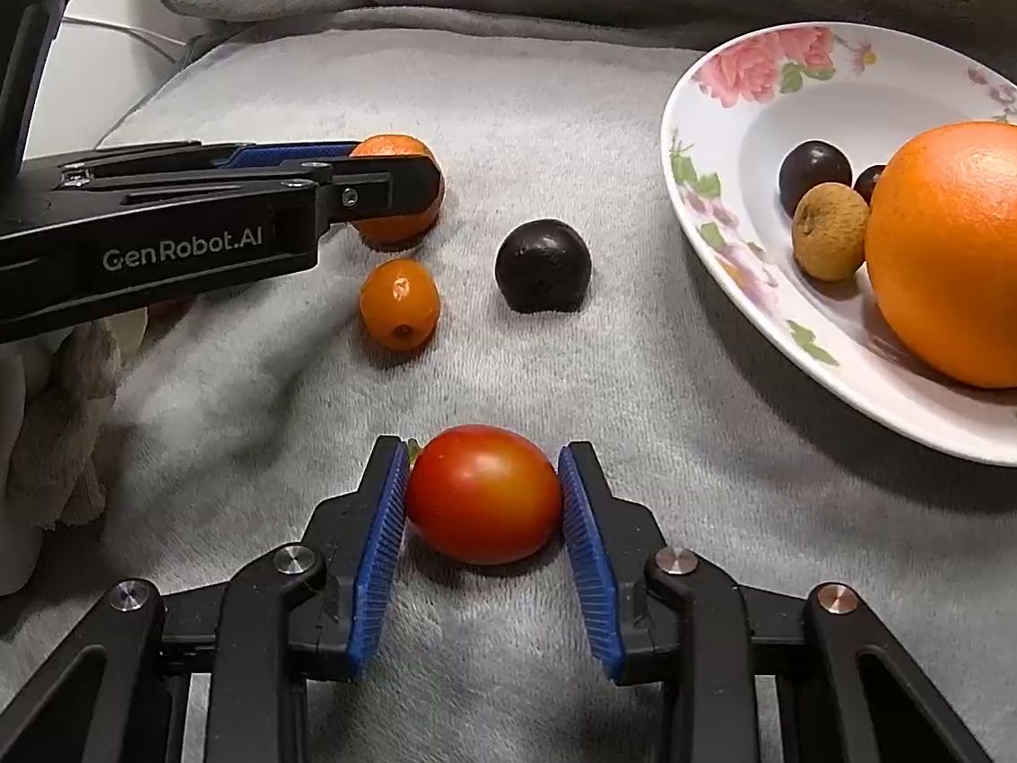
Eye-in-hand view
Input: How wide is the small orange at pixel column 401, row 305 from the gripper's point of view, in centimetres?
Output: roughly 2.3 cm
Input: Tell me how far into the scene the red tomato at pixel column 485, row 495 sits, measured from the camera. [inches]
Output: roughly 4.1 in
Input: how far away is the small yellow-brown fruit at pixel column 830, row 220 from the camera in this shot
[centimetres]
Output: roughly 12.3 cm
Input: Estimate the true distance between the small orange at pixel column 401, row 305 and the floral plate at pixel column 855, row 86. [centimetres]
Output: roughly 18.5 cm
